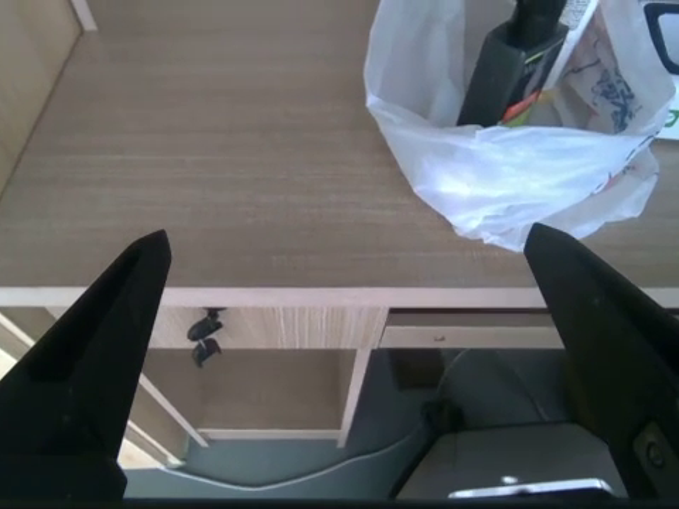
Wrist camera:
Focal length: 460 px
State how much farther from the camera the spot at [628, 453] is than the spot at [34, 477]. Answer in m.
Approximately 0.028 metres
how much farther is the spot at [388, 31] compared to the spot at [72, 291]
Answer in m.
Approximately 0.104 metres
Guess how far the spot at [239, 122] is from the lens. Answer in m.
Approximately 0.397 metres
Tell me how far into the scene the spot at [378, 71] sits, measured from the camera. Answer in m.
Approximately 0.380 metres
